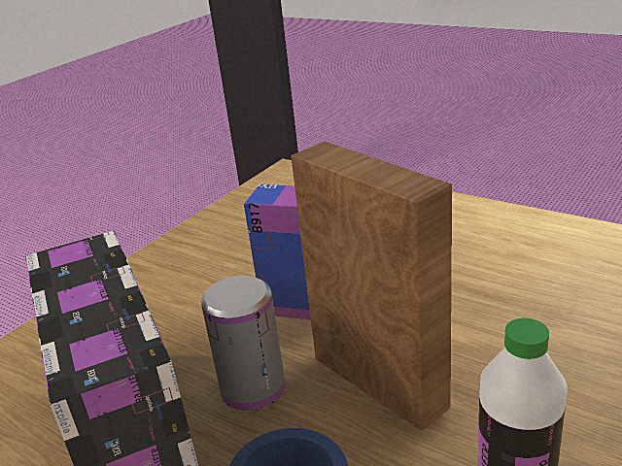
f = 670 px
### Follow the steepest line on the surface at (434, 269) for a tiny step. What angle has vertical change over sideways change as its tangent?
90 degrees.

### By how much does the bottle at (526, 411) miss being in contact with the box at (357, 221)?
6.2 centimeters.

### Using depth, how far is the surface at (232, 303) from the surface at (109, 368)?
14.9 centimeters.

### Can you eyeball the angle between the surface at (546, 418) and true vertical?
0 degrees.

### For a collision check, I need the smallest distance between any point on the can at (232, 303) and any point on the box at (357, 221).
4.3 centimeters.

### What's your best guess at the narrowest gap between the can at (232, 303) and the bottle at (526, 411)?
20.2 centimeters.

